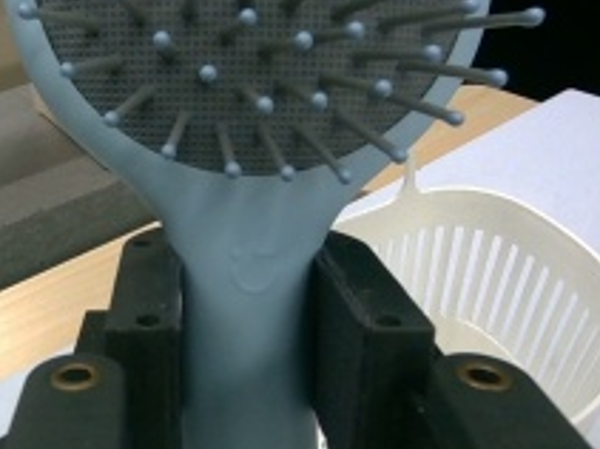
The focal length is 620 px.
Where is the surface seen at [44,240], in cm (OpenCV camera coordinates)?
(-65.3, 3.9, 149.3)

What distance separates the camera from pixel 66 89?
81 millimetres

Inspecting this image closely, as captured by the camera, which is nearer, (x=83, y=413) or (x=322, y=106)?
(x=83, y=413)

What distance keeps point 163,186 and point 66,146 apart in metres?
1.946

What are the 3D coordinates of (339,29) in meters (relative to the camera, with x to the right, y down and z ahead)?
(0.005, -0.025, 0.082)

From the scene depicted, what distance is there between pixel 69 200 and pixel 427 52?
1684 millimetres

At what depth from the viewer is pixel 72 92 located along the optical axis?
8.2 cm

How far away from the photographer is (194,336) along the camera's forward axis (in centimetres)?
9.2

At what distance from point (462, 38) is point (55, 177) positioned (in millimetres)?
1806

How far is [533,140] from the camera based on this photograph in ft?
1.725

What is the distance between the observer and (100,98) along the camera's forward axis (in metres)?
0.082

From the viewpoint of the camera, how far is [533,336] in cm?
28.0

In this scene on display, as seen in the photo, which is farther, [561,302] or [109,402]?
[561,302]

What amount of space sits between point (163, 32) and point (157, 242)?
1.50 inches

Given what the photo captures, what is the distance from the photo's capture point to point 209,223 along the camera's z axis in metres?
0.089

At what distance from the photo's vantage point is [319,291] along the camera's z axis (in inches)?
3.74

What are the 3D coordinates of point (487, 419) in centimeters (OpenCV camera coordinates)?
(1.9, 2.0, 6.7)

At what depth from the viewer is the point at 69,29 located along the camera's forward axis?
0.260ft

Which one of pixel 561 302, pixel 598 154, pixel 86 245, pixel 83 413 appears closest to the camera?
pixel 83 413

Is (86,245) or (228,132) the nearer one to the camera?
(228,132)

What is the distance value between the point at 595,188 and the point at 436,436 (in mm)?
445

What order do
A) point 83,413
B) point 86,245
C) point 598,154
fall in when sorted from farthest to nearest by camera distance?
1. point 86,245
2. point 598,154
3. point 83,413
